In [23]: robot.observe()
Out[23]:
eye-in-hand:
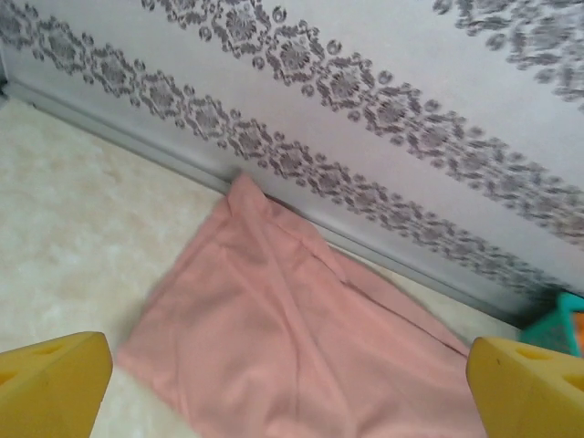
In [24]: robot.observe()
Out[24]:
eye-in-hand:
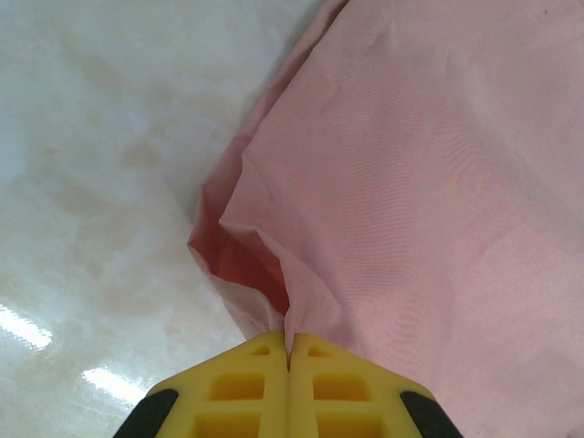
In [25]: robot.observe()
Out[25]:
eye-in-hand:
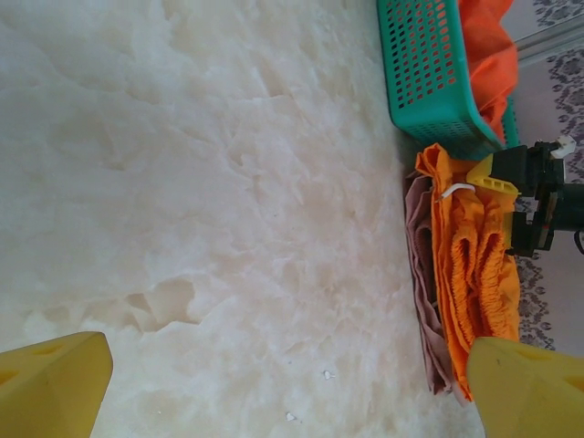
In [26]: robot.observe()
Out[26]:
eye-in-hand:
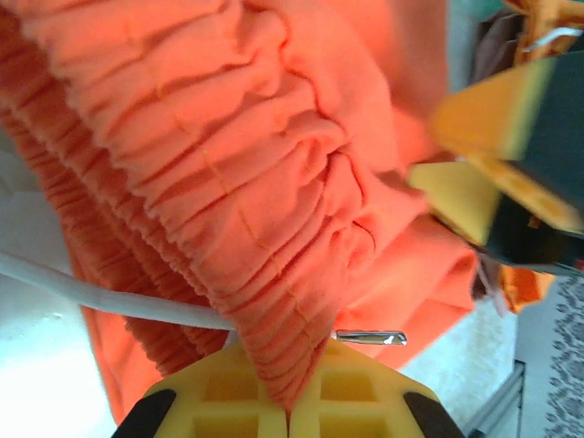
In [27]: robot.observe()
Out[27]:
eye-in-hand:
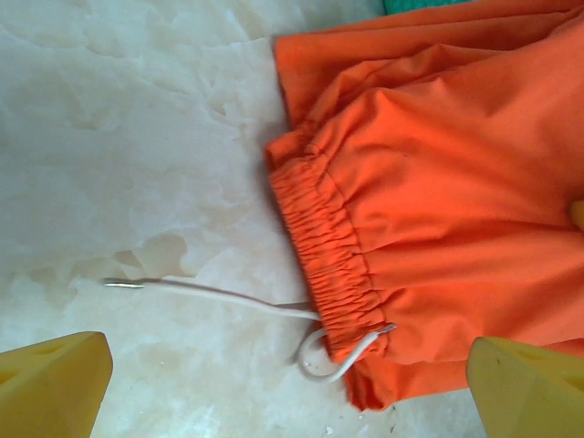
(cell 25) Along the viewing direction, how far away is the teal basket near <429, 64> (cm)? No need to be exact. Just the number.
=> 42
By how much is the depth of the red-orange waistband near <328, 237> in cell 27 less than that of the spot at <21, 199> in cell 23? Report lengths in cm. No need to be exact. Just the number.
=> 14
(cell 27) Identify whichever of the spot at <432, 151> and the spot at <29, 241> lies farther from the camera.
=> spot at <432, 151>
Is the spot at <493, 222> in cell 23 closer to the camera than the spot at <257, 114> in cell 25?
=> no
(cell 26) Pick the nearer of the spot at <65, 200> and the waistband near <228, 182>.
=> waistband near <228, 182>
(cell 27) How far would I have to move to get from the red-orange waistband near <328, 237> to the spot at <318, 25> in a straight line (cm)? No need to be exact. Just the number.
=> 22
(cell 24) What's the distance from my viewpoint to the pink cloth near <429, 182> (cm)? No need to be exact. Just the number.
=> 17
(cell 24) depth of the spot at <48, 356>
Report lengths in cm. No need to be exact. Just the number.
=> 13
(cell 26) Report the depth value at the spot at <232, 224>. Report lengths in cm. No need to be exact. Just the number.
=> 8
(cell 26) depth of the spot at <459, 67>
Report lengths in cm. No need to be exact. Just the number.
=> 31
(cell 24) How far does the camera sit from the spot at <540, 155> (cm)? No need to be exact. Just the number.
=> 20
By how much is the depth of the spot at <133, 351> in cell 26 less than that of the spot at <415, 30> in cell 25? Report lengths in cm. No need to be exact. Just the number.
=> 32
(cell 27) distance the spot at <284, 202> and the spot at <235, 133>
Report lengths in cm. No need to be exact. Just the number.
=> 6
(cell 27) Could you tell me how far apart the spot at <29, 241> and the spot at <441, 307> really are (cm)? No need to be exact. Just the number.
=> 25
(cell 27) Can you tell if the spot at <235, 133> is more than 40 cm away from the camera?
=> no
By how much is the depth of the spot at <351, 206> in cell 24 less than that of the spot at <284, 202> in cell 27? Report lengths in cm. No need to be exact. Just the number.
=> 8
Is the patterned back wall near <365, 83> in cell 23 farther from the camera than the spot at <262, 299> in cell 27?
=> yes
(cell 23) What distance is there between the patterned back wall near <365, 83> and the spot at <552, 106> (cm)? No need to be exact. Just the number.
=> 18
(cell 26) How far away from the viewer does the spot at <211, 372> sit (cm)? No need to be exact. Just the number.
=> 7
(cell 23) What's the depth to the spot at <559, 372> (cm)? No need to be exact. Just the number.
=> 7
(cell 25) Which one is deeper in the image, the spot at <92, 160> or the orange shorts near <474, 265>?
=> orange shorts near <474, 265>
